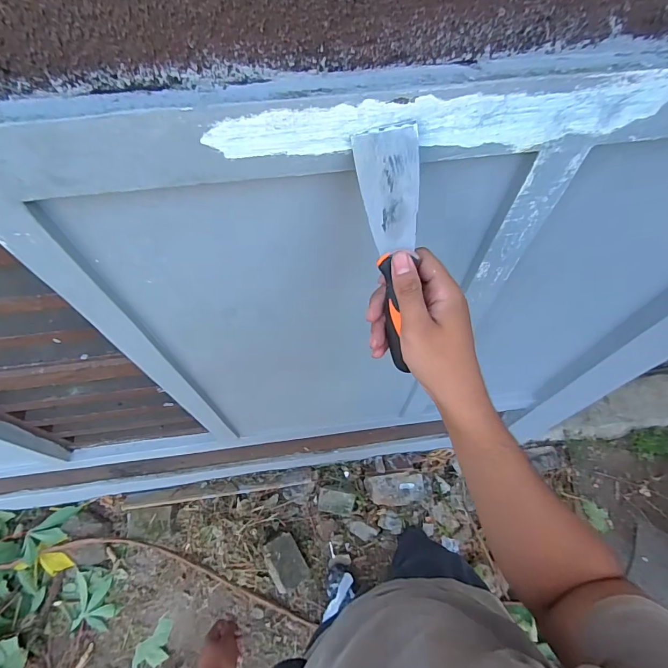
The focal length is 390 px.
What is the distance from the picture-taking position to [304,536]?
4.624 feet

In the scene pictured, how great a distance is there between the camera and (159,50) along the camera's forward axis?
0.256 metres

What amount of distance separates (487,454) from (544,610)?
17.3cm

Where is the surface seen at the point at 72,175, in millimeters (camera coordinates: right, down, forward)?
(-203, -123, 305)

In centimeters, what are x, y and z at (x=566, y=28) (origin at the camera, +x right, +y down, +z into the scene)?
(16.3, -21.4, 27.5)

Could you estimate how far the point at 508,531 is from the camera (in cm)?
38.3

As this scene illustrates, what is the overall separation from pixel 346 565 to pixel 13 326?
1292 millimetres

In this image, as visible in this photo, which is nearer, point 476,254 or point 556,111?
point 556,111

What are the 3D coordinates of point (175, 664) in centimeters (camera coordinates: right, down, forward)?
(-51.7, 108.0, 128.1)

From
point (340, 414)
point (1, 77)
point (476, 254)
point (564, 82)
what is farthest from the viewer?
point (340, 414)

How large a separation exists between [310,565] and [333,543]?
0.341ft

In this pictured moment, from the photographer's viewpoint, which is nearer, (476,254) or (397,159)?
(397,159)

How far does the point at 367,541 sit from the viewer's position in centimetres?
142.8

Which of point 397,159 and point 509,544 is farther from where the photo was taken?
point 509,544

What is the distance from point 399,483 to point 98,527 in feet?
3.593

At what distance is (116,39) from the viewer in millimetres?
247

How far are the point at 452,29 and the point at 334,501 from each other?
1.373 m

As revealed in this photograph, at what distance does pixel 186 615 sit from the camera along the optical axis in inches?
52.44

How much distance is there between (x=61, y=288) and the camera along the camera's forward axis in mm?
420

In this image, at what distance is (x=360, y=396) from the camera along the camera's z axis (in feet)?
3.292

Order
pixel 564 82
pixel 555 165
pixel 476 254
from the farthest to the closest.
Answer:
pixel 476 254
pixel 555 165
pixel 564 82

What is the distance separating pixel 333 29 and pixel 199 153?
12.6cm

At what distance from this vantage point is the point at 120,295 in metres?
0.451
